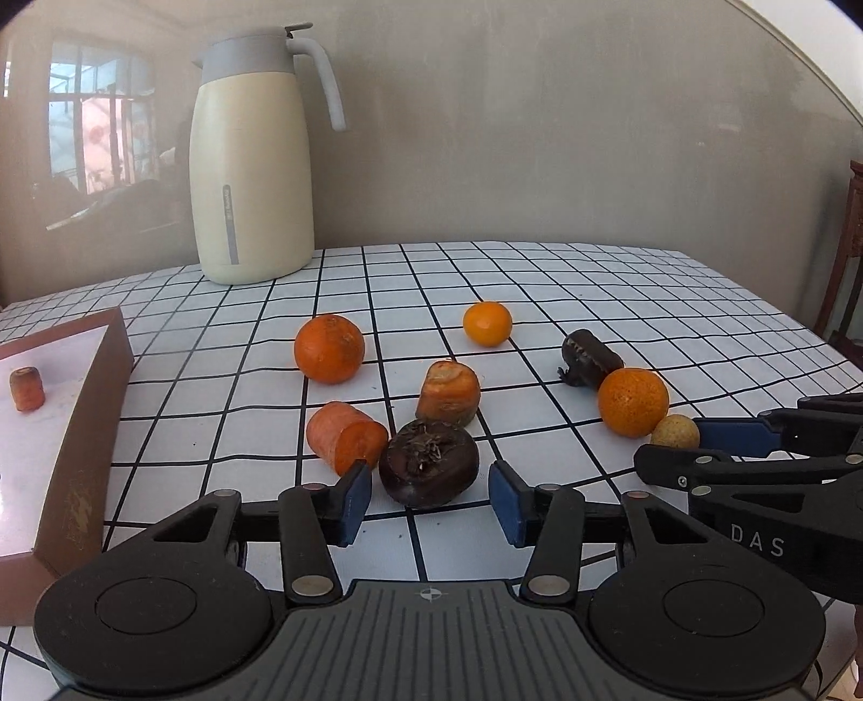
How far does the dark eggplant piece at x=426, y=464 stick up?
2.7 cm
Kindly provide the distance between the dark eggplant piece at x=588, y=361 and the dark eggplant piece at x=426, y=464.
11.6 cm
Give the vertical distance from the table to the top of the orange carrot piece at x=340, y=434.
2.5 cm
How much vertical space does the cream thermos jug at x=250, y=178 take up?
23.9 cm
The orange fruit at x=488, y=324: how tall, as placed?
2.7 cm
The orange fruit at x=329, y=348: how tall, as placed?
3.4 cm
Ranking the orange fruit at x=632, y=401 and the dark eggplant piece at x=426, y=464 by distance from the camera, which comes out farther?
The orange fruit
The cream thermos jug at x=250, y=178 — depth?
31.3 cm
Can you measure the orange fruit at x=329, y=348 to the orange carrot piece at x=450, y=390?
7.1 cm
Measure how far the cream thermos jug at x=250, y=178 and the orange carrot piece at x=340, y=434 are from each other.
28.4 cm
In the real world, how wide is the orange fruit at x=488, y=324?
3.2 cm
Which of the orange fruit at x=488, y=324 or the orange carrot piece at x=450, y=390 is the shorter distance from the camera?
The orange carrot piece
